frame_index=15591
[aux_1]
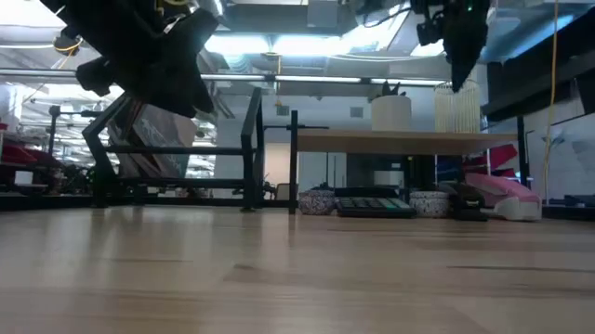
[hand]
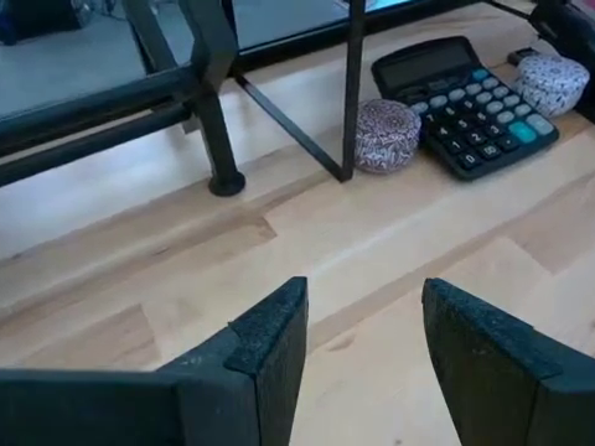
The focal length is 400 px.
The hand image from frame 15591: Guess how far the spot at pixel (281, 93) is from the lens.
428 millimeters

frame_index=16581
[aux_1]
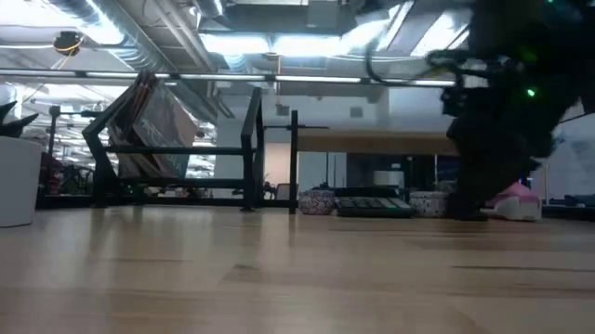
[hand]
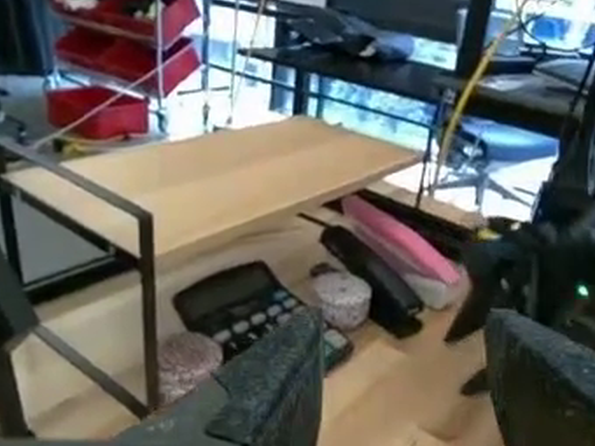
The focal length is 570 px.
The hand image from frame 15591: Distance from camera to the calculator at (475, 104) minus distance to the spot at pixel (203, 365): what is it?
296 millimeters

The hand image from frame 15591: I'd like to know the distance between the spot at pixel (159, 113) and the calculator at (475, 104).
271 millimeters

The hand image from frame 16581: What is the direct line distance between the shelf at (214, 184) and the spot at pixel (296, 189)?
76 millimeters

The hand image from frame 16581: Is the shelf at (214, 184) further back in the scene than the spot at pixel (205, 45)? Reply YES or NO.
NO

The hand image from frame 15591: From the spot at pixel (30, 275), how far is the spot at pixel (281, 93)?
282 millimeters

